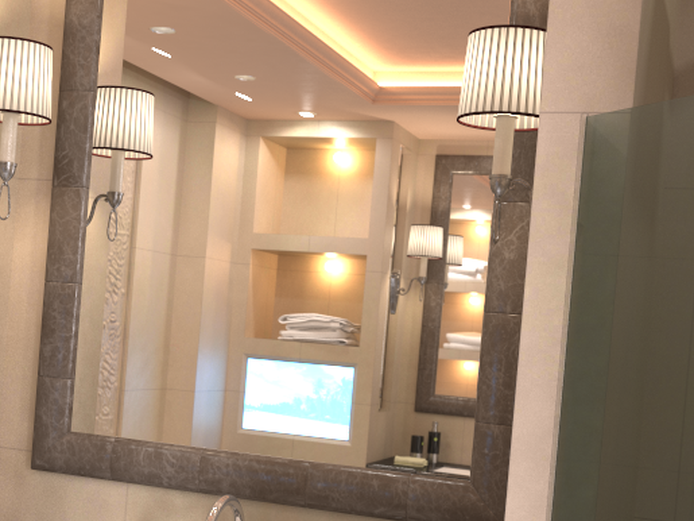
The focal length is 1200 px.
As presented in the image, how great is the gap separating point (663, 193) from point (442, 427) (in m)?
1.84

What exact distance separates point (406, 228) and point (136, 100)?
2.29 feet

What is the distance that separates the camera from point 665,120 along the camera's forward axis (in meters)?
4.02

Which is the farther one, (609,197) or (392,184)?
(609,197)

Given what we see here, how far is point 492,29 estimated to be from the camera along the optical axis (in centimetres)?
215

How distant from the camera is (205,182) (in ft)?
8.66

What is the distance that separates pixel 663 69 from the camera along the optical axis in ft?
6.92

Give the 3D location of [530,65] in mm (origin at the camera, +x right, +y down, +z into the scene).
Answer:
(314, -334, 2135)

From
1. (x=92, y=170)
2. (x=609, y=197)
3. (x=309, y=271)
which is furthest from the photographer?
(x=609, y=197)

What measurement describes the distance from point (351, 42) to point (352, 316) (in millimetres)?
575

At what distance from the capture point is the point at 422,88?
2508 mm

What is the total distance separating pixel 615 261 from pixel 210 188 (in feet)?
5.11

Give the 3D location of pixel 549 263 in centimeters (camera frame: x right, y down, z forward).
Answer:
(28, 1, 168)

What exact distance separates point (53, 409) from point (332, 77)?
0.98m

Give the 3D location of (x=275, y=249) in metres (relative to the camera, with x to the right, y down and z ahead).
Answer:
(-0.15, -0.02, 2.58)

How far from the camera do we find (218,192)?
263 cm

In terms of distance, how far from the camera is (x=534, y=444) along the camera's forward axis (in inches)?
65.4

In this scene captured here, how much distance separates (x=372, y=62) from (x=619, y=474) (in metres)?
1.62

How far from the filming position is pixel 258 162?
8.55 feet

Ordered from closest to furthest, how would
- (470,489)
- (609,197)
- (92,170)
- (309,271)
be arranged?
(470,489), (309,271), (92,170), (609,197)

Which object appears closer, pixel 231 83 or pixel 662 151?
pixel 231 83

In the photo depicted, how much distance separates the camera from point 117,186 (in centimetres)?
271

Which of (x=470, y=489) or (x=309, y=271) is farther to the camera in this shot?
(x=309, y=271)
